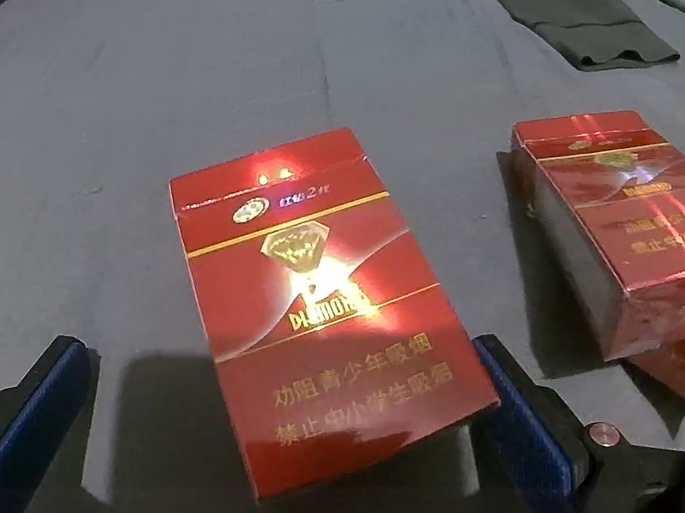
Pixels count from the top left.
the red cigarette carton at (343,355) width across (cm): 4.8
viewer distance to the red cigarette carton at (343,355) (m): 0.082
